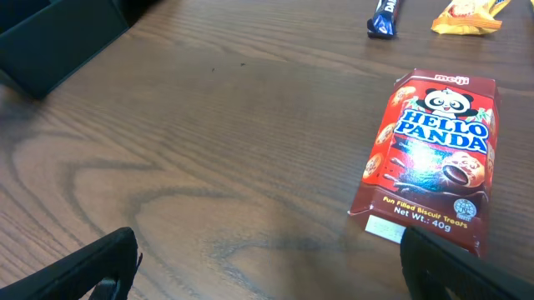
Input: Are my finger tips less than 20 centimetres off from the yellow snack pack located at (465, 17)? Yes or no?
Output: no
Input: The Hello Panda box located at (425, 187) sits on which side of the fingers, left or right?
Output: right
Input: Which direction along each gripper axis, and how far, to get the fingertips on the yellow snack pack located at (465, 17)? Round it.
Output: 22 centimetres right, 8 centimetres up and 25 centimetres forward
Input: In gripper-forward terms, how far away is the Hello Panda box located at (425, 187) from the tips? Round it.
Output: around 7 centimetres
